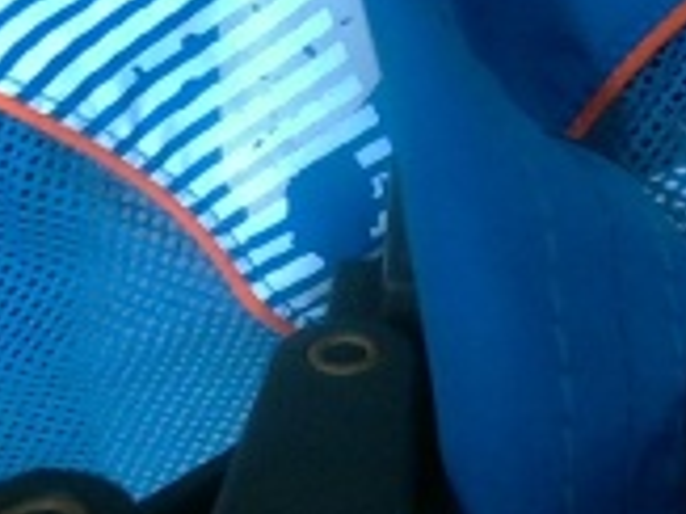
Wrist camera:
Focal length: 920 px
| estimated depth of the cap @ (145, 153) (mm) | 117 |
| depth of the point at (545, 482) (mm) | 71 |
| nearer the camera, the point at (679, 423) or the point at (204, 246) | point at (679, 423) |
